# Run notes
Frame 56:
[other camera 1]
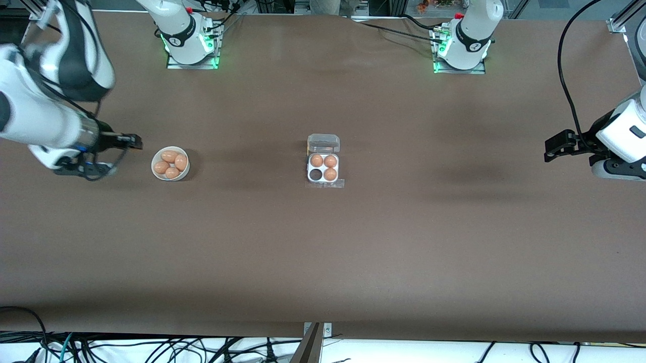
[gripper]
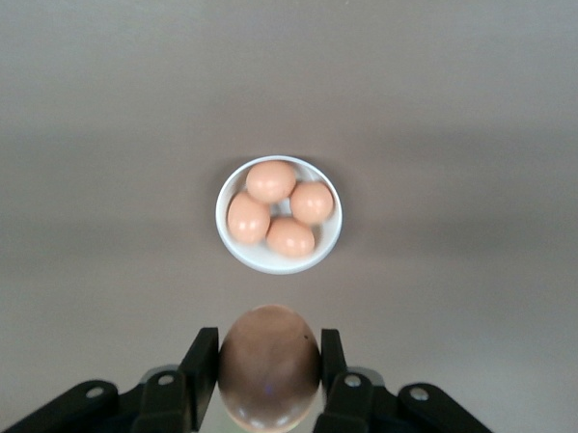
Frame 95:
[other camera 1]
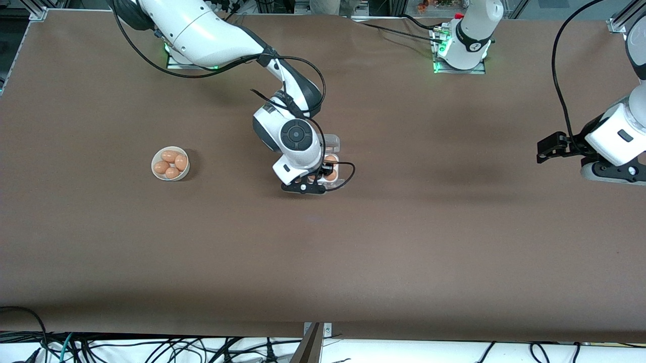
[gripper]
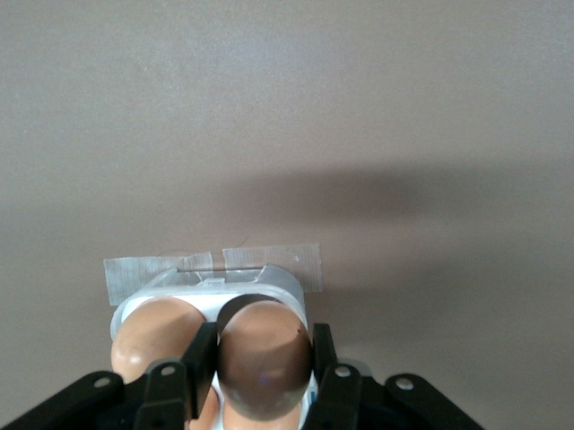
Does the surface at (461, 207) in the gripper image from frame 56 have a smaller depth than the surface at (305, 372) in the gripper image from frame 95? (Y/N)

N.

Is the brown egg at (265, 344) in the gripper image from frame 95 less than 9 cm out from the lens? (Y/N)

N.

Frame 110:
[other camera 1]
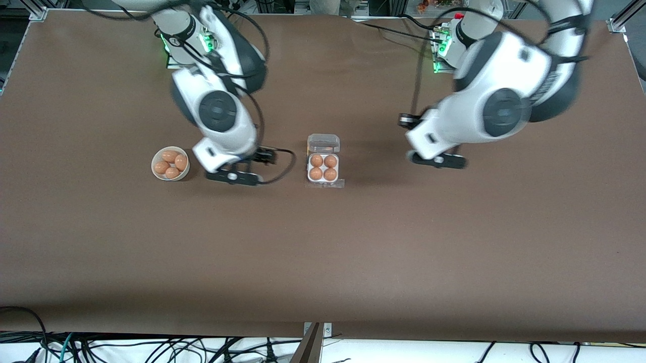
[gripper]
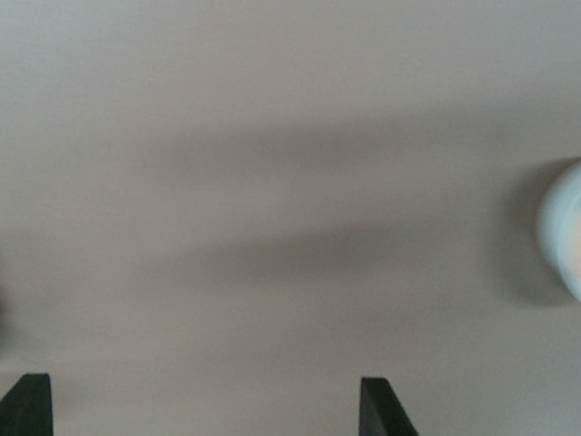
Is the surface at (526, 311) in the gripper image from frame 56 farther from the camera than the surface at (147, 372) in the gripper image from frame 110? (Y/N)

Y.

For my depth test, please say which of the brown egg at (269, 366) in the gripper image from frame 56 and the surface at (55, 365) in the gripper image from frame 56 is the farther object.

The surface at (55, 365) in the gripper image from frame 56.

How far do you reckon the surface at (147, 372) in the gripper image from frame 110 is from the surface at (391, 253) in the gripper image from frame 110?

20.2 cm.

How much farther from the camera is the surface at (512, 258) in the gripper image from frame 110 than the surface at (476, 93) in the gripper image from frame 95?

23.2 cm.

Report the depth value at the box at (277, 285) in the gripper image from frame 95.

18.5 cm.

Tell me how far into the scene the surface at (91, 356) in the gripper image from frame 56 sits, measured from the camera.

49.2 cm.

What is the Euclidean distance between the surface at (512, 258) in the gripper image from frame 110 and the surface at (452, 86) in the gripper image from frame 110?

14.1 cm.

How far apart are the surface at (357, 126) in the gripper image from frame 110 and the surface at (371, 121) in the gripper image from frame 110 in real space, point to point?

1.0 cm.

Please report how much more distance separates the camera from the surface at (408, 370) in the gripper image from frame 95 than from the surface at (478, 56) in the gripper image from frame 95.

4.3 cm.

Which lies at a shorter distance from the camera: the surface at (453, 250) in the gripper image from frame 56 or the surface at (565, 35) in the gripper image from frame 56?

The surface at (565, 35) in the gripper image from frame 56.

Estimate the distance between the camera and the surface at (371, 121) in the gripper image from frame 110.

36.2 cm.

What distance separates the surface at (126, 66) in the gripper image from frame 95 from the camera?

18.6 cm.

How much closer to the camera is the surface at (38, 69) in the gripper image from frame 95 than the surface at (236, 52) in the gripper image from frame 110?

14.4 cm.

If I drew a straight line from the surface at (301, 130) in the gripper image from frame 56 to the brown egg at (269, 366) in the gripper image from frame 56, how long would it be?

27.0 cm.

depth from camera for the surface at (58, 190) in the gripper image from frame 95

20.3 cm.

